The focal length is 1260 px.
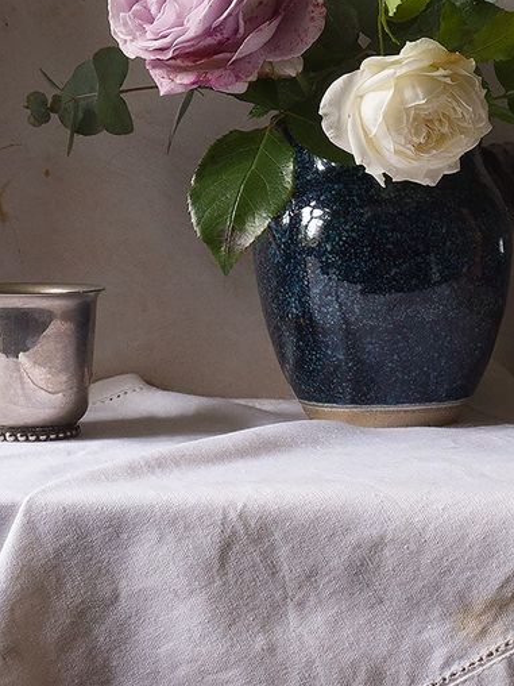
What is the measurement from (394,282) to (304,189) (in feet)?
0.28

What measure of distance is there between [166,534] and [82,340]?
215 mm

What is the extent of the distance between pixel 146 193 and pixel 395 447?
36 centimetres

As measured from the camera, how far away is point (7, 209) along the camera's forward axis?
1.02 metres

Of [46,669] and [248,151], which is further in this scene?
[248,151]

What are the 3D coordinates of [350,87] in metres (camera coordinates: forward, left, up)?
(0.76, -0.06, 0.15)

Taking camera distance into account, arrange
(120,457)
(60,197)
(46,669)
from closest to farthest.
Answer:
(46,669), (120,457), (60,197)

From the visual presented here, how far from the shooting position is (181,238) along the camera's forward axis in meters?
1.03

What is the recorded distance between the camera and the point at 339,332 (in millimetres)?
831

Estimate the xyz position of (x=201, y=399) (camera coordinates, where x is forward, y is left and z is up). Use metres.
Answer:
(0.96, 0.04, -0.04)

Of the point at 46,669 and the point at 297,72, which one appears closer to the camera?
the point at 46,669

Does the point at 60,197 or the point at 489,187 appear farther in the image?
the point at 60,197

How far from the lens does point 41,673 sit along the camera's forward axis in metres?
0.62

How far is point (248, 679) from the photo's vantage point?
2.04 ft

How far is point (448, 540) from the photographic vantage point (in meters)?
0.63

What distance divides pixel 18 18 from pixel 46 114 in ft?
0.41

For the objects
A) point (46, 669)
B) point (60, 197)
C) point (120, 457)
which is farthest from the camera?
point (60, 197)

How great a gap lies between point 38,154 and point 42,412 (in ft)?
0.95

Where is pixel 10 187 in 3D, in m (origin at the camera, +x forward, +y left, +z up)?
(1.02, 0.20, 0.13)

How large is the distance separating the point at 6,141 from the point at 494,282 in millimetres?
419

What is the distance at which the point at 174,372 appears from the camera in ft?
3.41

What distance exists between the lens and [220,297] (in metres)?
1.04

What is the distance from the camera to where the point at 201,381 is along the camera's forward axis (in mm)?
1042
